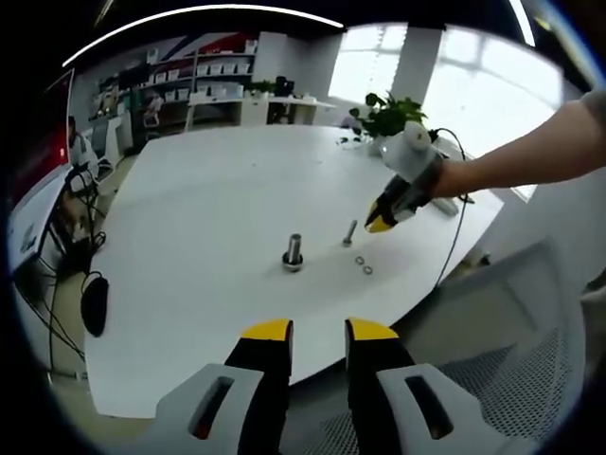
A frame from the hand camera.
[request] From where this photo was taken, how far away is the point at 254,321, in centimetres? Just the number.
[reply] 25.5
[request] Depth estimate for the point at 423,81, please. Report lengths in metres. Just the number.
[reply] 2.193
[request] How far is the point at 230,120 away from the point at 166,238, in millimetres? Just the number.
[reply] 4441
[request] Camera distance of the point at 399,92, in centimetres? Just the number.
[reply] 262.7
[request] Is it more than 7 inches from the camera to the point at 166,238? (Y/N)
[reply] Y.
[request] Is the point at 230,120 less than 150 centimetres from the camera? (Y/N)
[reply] N.
